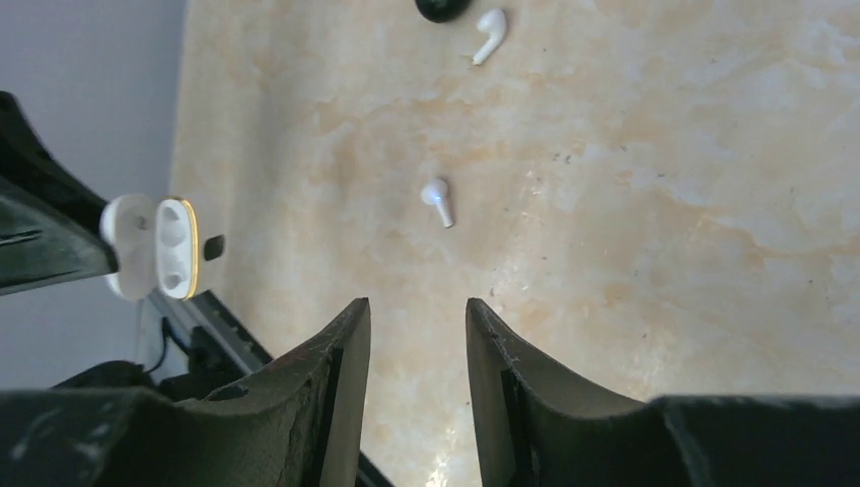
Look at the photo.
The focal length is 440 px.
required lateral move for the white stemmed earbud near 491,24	Right
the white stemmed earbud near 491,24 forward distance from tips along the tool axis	17.3 cm
